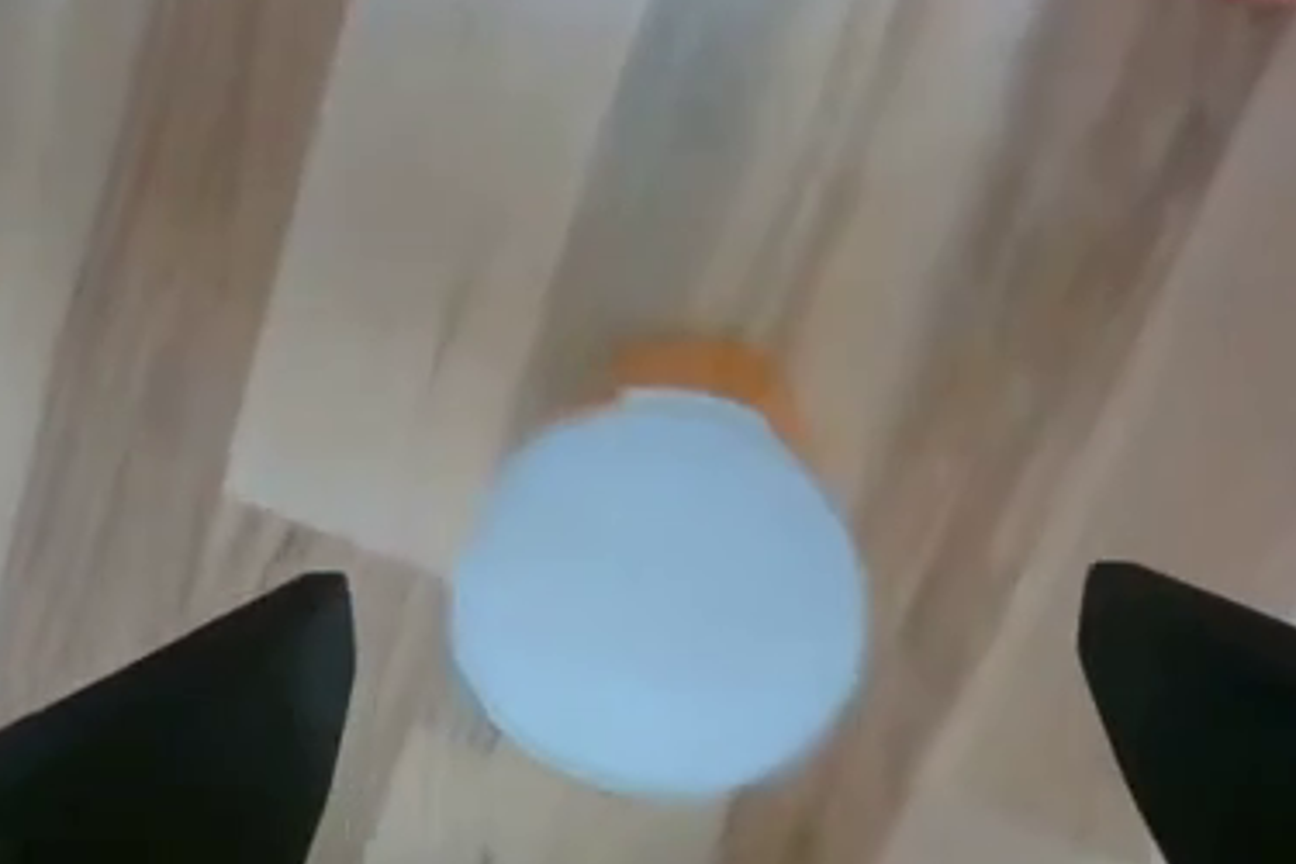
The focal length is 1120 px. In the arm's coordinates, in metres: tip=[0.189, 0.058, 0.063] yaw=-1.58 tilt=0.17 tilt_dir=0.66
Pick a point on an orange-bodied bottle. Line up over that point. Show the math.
Orange-bodied bottle: at (658, 592)
Going straight down, the gripper lands at: (711, 604)
Gap right in the image ~ -0.006 m
Gap up in the image ~ 0.001 m
Image right, in the arm's axes = (cos(yaw), sin(yaw)) = (cos(-1.58), sin(-1.58)) = (-0.009, -1.000)
Image up, in the arm's axes = (-sin(yaw), cos(yaw)) = (1.000, -0.009)
Move = gap right * image right + gap up * image up = -0.006 * (-0.009, -1.000) + 0.001 * (1.000, -0.009) = (0.001, 0.006) m
Goal = tip + move = (0.189, 0.058) + (0.001, 0.006) = (0.190, 0.064) m
Distance to move = sqrt(0.001**2 + 0.006**2) = 0.006 m
Already lined up (within 0.02 m)? 0.006 < 0.02, so yes
